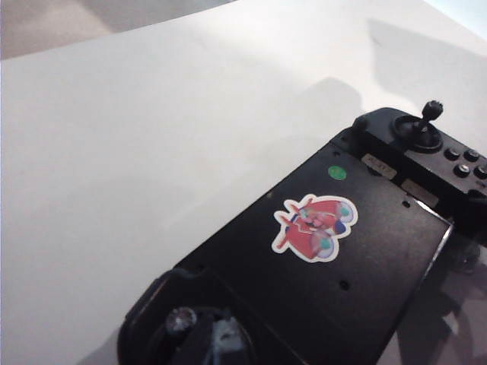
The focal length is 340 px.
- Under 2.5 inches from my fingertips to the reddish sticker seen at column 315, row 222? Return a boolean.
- False
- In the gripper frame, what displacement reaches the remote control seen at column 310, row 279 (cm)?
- It's 3 centimeters to the right, 3 centimeters down and 4 centimeters forward in the gripper's frame.
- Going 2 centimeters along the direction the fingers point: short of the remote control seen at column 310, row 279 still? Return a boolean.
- True
